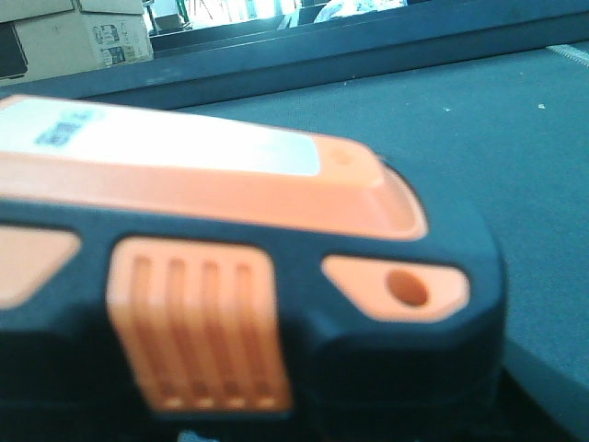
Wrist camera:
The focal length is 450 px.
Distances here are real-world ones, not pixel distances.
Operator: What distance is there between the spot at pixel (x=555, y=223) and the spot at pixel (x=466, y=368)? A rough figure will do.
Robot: 31cm.
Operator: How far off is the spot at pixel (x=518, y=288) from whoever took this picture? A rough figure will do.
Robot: 28cm.
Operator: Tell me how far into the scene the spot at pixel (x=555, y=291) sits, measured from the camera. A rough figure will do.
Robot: 27cm.
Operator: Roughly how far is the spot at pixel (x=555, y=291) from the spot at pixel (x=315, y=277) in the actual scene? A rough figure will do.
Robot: 26cm.
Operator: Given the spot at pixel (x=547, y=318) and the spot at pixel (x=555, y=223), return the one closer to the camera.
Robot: The spot at pixel (x=547, y=318).
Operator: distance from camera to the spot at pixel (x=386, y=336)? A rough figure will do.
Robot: 6cm.
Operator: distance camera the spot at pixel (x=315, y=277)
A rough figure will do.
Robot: 6cm.
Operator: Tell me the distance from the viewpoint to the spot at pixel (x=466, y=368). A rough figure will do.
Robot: 6cm.
